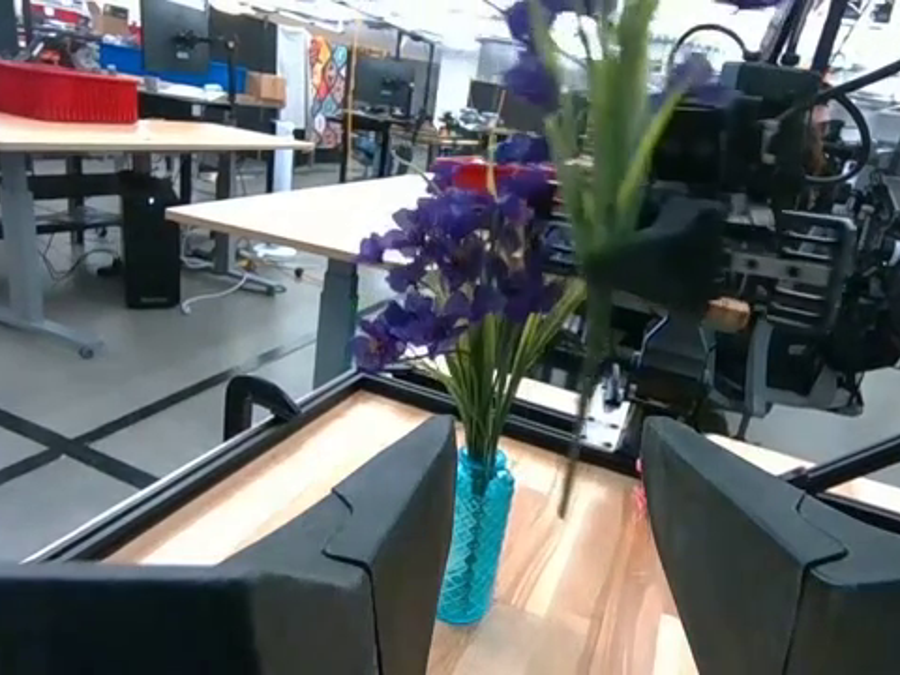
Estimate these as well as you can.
required lateral move for the vase at pixel (482, 490): left
distance from camera to the vase at pixel (482, 490) (cm): 42
hand-cam up/down offset from the tool axis to the vase at pixel (482, 490) (cm): 18 down
